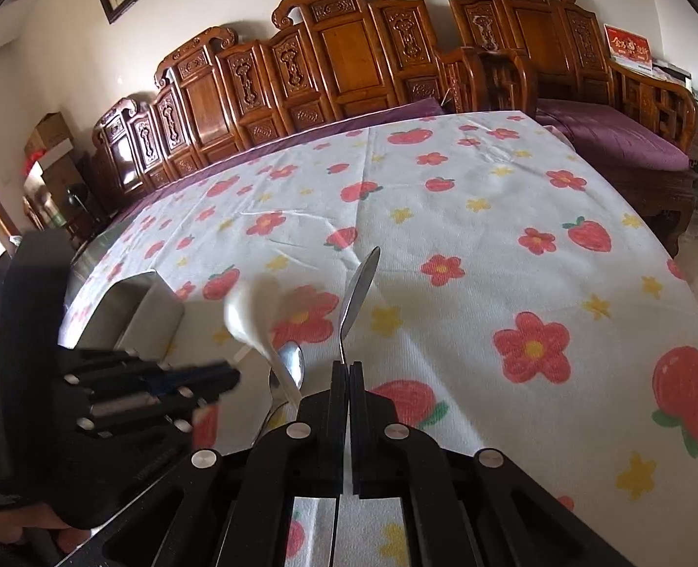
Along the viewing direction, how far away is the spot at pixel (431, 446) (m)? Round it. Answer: 0.07 metres
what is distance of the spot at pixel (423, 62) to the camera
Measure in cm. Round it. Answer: 91 centimetres
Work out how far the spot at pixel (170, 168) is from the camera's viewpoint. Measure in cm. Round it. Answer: 133 centimetres
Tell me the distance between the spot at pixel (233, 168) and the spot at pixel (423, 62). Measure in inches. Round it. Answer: 34 inches
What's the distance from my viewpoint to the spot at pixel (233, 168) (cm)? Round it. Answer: 64 centimetres
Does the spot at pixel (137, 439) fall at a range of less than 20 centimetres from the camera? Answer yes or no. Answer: Yes
